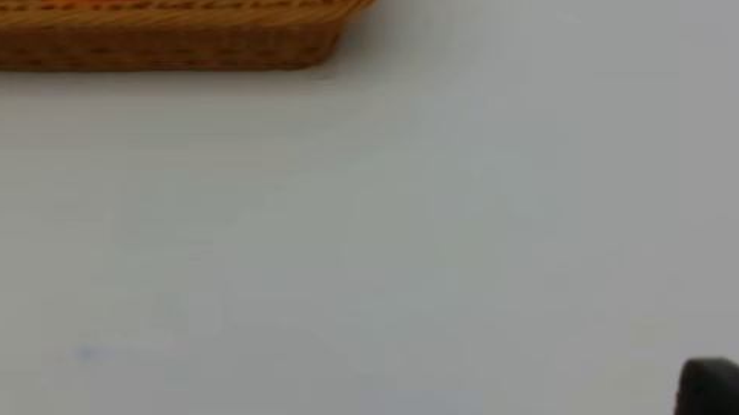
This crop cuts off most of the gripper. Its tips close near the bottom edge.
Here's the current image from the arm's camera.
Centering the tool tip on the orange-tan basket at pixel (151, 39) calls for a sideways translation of 0.078 meters to the left.
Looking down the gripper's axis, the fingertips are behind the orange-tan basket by 0.410 meters.
